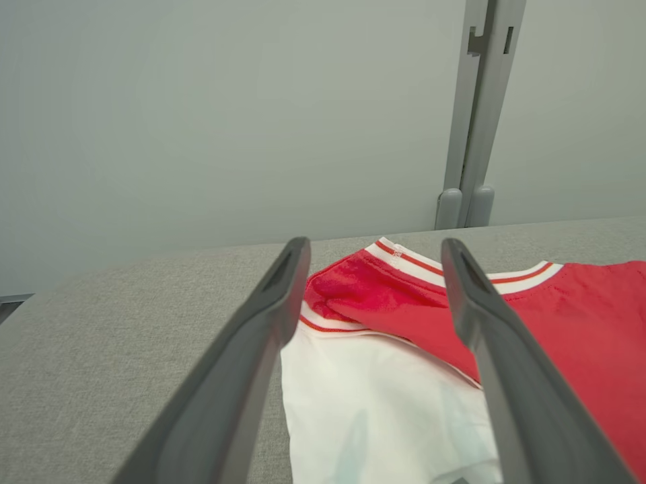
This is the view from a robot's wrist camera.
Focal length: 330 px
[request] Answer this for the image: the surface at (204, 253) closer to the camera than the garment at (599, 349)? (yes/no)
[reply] No.
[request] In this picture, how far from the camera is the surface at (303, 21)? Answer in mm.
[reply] Roughly 413 mm from the viewpoint.
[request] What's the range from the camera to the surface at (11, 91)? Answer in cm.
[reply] Depth: 49.3 cm.
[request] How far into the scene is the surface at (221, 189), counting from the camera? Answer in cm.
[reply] Maybe 59.6 cm.
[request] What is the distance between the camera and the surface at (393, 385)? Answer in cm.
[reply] The depth is 19.6 cm.
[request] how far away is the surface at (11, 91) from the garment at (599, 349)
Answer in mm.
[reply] About 748 mm.
